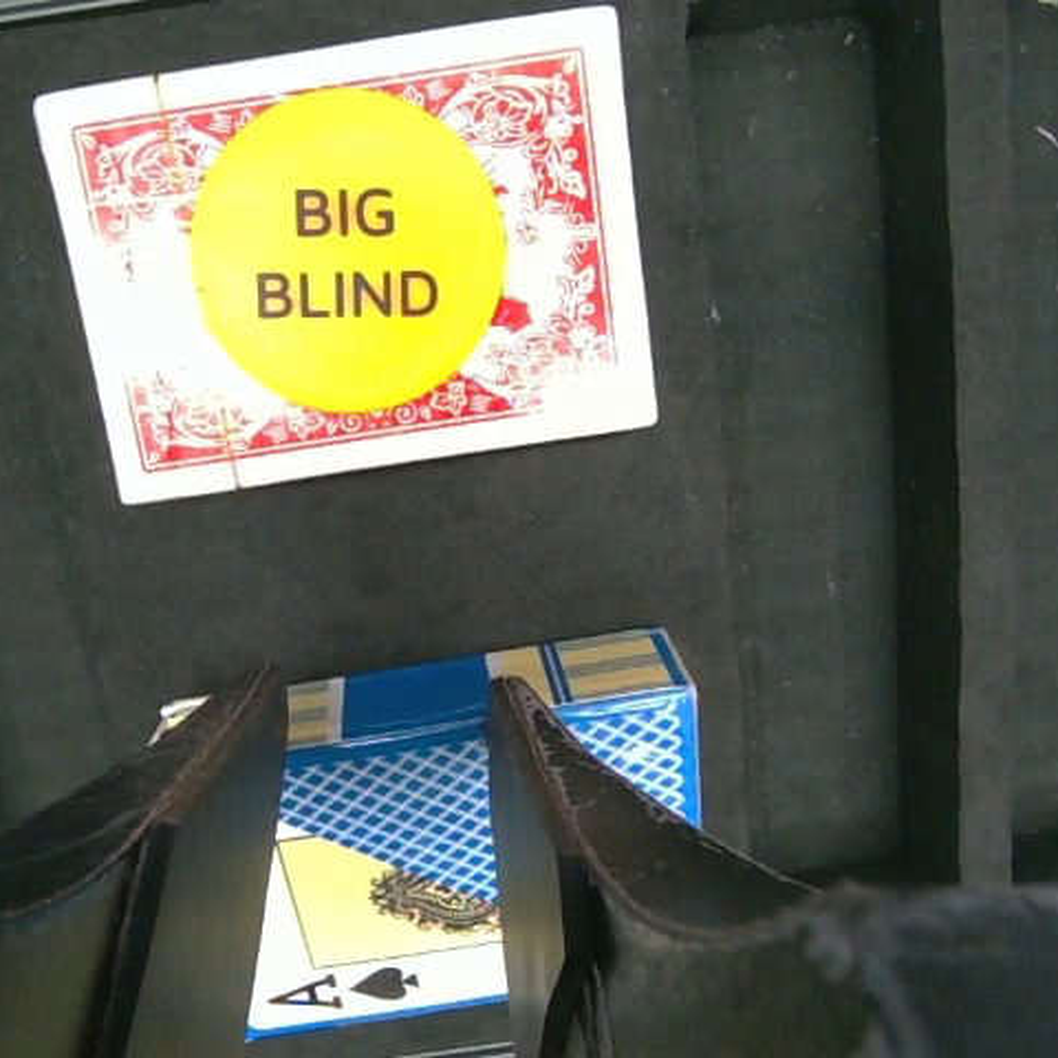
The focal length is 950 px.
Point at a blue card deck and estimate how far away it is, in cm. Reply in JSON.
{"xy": [380, 805], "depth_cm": 16.4}
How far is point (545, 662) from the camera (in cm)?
16.8
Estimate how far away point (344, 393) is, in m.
0.15
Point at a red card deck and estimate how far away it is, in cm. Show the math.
Pixel: (148, 422)
Opposite edges: (80, 299), (636, 214)
Apparent size = sqrt((636 - 80)**2 + (299 - 214)**2) = 562 px
True size ~ 9.0 cm
Distance = focal length * true size / apparent size = 950 * 9.0 / 562 = 15.2 cm
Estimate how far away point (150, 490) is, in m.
0.16
